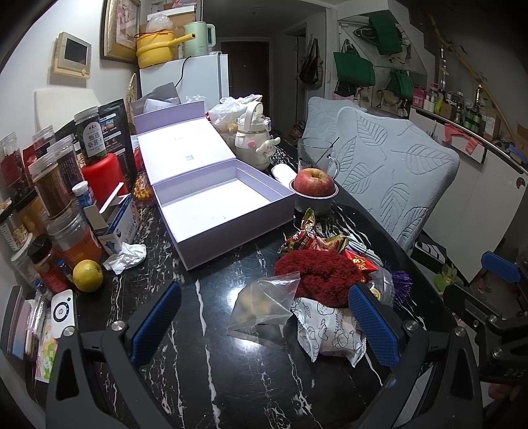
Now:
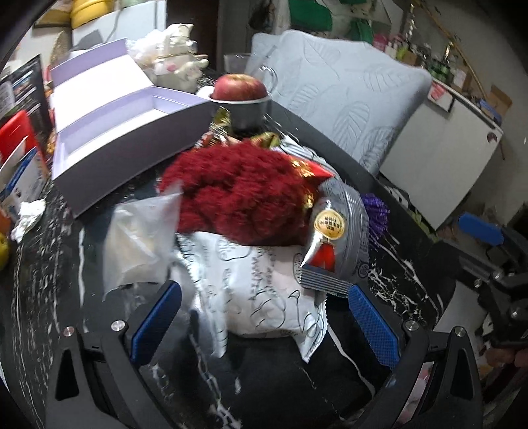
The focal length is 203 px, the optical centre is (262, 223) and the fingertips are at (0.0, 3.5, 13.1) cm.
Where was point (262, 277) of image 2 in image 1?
[339, 323]
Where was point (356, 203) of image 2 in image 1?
[389, 283]
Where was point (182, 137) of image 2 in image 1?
[274, 220]
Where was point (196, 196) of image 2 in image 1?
[304, 279]
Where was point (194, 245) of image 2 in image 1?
[298, 304]
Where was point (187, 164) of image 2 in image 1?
[298, 259]
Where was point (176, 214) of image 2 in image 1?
[295, 289]
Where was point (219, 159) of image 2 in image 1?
[319, 261]
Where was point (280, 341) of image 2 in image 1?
[339, 359]
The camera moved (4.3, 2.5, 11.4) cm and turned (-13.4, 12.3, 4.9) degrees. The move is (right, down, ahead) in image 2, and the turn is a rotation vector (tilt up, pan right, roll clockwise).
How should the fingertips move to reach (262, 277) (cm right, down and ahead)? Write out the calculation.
Match in image 1: (339, 323)
Lens distortion: too large to triangulate
Estimated depth: about 10.0 cm
Right of the camera = (x - centre x) * depth / focal length = (262 - 262) * 10.0 / 203 = 0.0 cm
Down from the camera = (y - centre y) * depth / focal length = (277 - 223) * 10.0 / 203 = 2.7 cm
Offset = (right, down, depth) - fingertips = (0.0, 2.7, 10.0) - (0.0, 3.5, 13.1) = (0.0, -0.8, -3.1) cm
Between the fingers? maybe
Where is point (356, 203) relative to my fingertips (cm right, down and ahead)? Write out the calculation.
Match in image 1: (389, 283)
Lens distortion: too large to triangulate
Estimated depth: about 14.2 cm
Right of the camera: about 7.1 cm
Down from the camera: about -1.5 cm
Offset = (right, down, depth) - fingertips = (7.1, -1.5, 14.2) - (0.0, 3.5, 13.1) = (7.1, -5.0, 1.1) cm
Between the fingers? no
